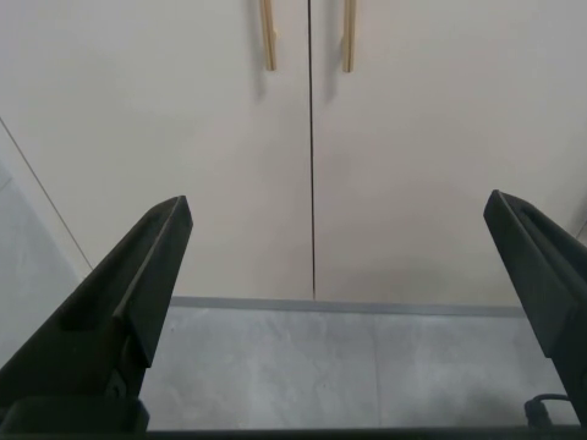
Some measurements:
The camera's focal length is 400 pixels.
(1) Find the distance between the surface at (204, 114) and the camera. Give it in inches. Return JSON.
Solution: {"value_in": 18.6}
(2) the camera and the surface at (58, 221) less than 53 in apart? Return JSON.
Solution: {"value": true}
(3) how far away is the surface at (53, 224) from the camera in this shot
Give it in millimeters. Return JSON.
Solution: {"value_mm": 637}
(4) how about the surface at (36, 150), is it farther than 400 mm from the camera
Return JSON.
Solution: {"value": true}
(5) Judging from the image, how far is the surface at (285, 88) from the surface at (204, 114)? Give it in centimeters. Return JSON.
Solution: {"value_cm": 10.1}
